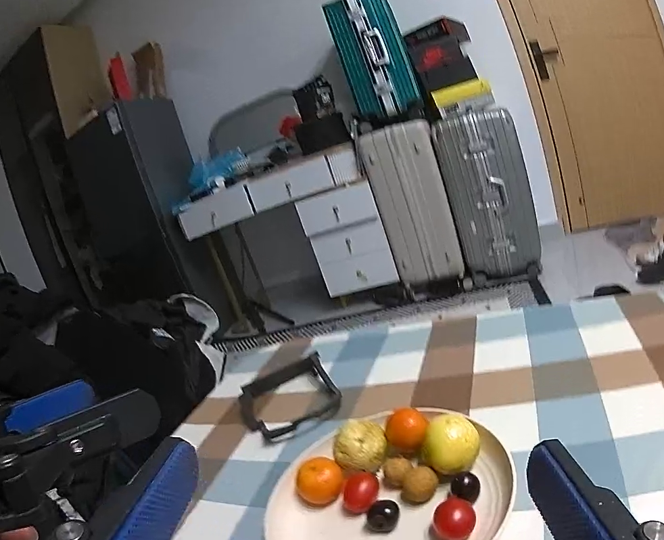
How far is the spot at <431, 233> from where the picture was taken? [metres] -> 1.79
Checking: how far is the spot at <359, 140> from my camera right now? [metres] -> 1.76
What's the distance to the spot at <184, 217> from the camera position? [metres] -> 2.05
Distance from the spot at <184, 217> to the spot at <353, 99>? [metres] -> 1.02
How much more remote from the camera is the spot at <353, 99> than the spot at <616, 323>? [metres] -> 1.46
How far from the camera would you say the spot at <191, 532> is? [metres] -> 0.33
